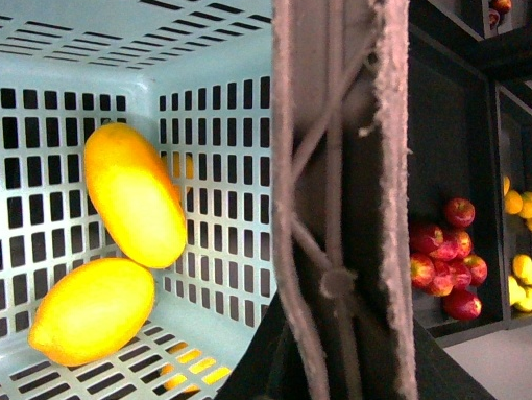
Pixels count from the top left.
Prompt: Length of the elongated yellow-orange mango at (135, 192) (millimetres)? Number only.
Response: 110

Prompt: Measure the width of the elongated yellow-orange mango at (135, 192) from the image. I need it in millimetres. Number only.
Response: 55

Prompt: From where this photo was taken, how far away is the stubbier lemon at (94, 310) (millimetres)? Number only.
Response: 273

